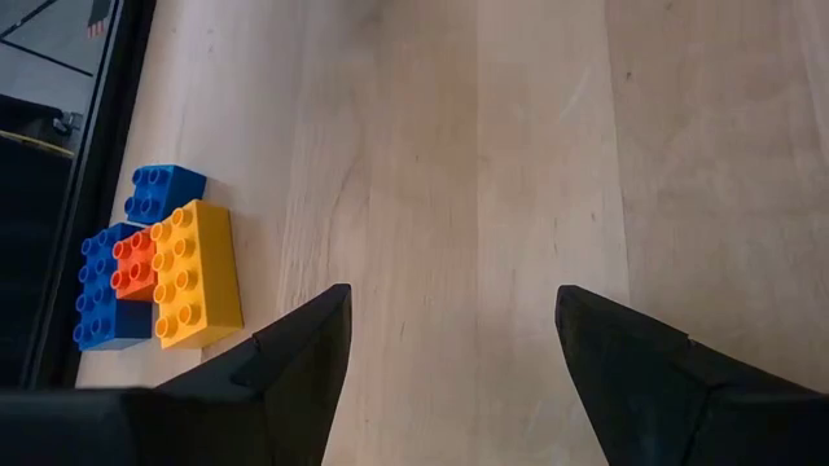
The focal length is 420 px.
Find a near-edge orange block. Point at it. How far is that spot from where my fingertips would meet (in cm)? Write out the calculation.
Where the fingertips would meet: at (456, 310), depth ≈ 11.0 cm
Near-edge orange block: at (134, 282), depth ≈ 20.9 cm
Ahead = object depth - fingertip depth = 20.9 - 11.0 = 9.9 cm
Right of the fingertips ≈ -15.3 cm
Down from the fingertips ≈ 0.4 cm
Total distance = sqrt(ahead^2 + right^2 + down^2) = sqrt(9.9^2 + (-15.3)^2 + 0.4^2) = 18.2 cm
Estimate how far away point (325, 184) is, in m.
0.186
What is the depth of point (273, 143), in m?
0.209
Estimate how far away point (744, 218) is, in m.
0.111
